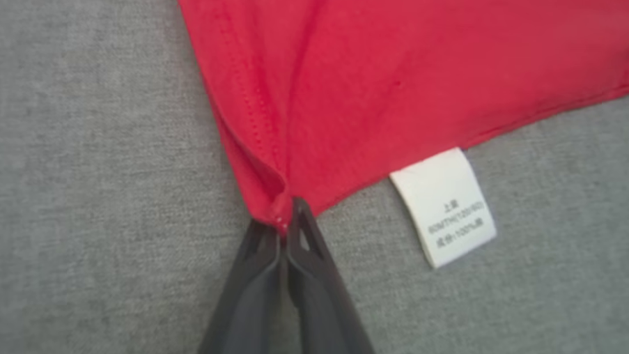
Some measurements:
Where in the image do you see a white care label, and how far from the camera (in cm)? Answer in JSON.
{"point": [444, 207], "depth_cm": 11}

